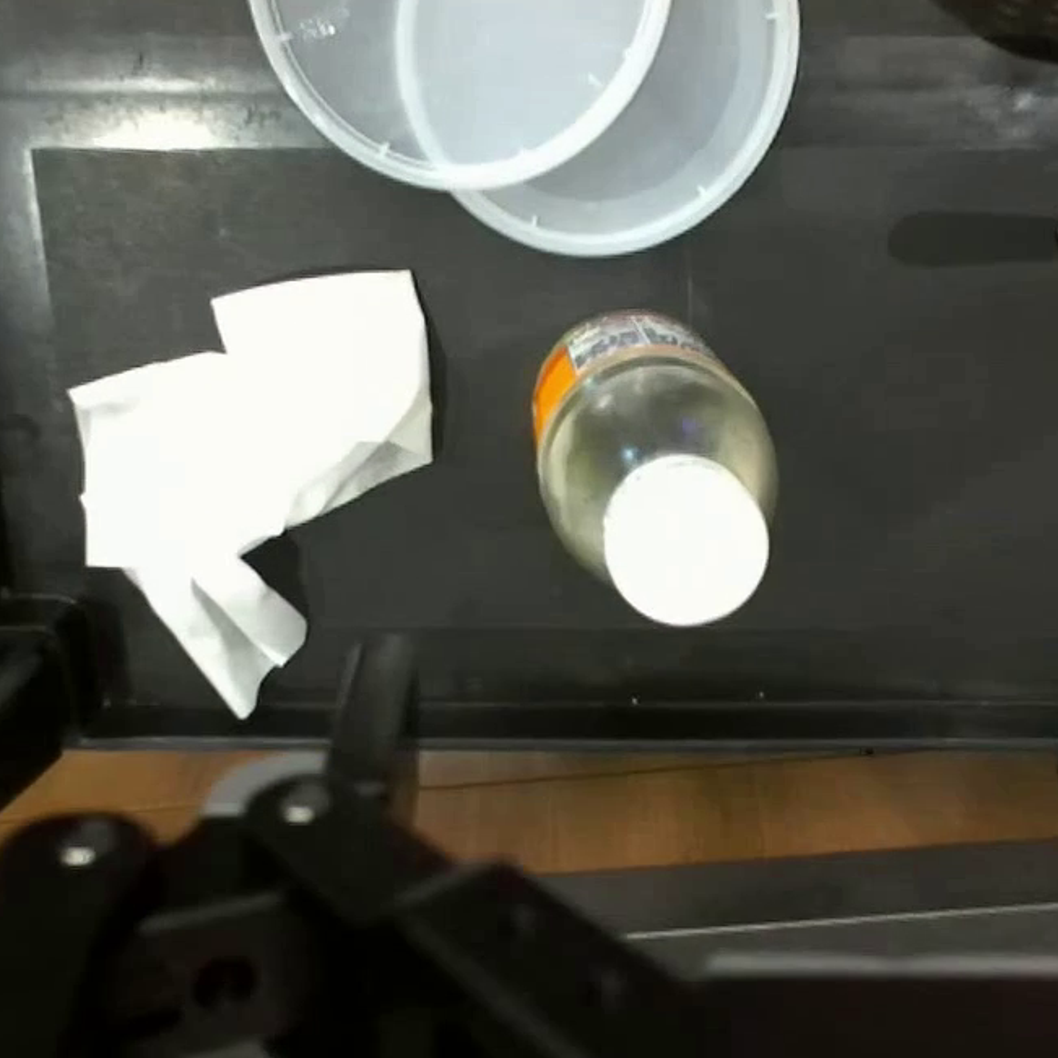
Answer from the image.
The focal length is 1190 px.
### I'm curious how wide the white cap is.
3.4 centimetres

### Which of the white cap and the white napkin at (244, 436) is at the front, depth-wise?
The white cap

